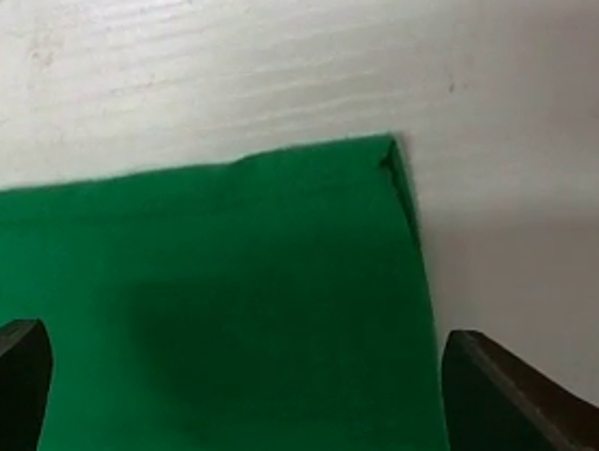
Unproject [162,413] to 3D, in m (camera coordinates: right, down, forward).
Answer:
(-0.030, 0.041, 0.184)

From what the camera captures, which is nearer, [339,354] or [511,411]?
[511,411]

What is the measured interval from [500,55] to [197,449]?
105 mm

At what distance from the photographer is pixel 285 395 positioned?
0.18 meters

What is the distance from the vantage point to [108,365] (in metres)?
0.18

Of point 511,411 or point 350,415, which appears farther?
point 350,415

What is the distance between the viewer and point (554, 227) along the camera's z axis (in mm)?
161

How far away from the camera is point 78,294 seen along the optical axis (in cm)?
17.8

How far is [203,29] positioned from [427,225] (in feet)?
0.19

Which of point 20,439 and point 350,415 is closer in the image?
point 20,439

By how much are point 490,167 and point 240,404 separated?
7.3 centimetres

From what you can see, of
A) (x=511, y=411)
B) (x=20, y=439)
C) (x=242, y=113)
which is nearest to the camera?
(x=511, y=411)

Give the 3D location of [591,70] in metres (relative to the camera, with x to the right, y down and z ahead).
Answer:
(0.052, -0.028, 0.152)

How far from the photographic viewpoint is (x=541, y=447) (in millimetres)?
95

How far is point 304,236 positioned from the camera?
0.548 ft

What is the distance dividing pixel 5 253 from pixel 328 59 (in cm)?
8.0

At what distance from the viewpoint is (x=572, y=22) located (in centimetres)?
14.9

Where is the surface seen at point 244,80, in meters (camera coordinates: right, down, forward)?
(-0.011, -0.027, 0.161)

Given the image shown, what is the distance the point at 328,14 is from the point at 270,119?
0.074 feet

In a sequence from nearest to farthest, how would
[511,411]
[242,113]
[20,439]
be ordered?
[511,411]
[20,439]
[242,113]

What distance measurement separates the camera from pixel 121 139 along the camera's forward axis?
0.17 m

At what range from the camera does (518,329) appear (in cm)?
16.8

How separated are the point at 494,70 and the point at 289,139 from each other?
4.0 centimetres
